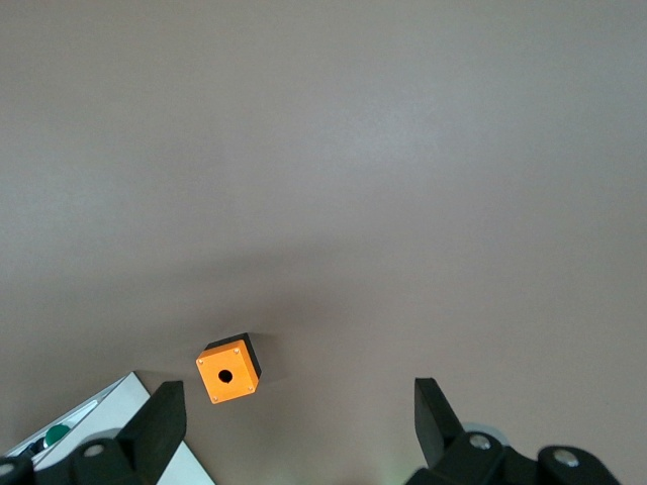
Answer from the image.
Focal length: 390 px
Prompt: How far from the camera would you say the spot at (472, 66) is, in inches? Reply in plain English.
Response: The spot at (472, 66) sits about 23.1 inches away.

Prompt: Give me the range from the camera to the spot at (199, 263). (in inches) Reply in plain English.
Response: 25.2 inches.

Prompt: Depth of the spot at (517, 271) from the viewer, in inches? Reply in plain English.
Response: Roughly 25.0 inches from the viewpoint.

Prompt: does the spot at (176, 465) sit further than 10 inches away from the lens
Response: Yes

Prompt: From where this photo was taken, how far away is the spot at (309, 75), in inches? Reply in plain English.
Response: Around 23.3 inches.

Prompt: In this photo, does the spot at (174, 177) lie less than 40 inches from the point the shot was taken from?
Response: Yes

